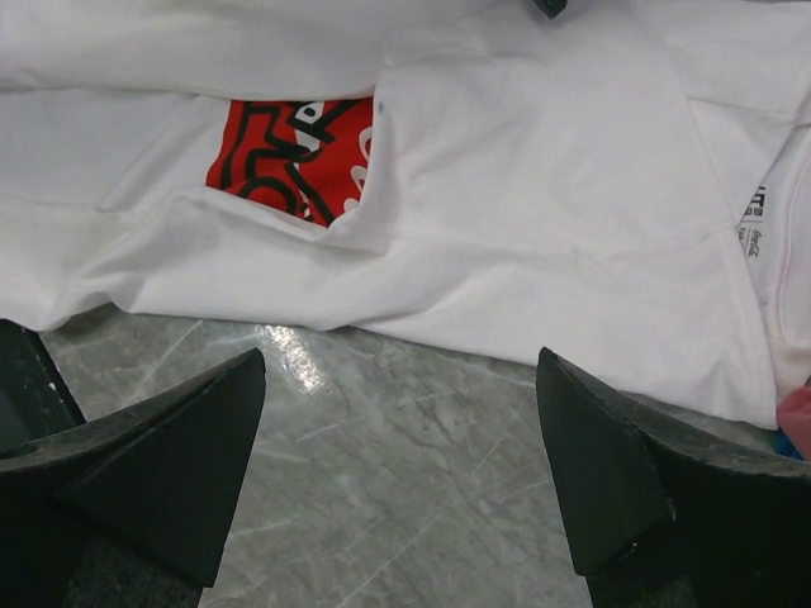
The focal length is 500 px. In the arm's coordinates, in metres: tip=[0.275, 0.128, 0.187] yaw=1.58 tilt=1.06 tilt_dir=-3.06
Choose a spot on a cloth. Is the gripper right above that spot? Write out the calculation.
Cloth: pixel (567, 165)
Where the gripper would land: (446, 378)
Offset right in the picture: about 0.081 m
Offset up in the picture: about 0.138 m
Picture right, in the arm's axes = (cos(yaw), sin(yaw)) = (cos(1.58), sin(1.58)) = (-0.009, 1.000)
Picture up, in the arm's axes = (-sin(yaw), cos(yaw)) = (-1.000, -0.009)
Move = offset right * picture right + offset up * picture up = 0.081 * (-0.009, 1.000) + 0.138 * (-1.000, -0.009) = (-0.139, 0.080) m
Target = tip + move = (0.275, 0.128) + (-0.139, 0.080) = (0.136, 0.208) m
Distance to move = sqrt((-0.139)^2 + 0.080^2) = 0.160 m
Lined up (within 0.02 m)? 0.160 >= 0.02, so no
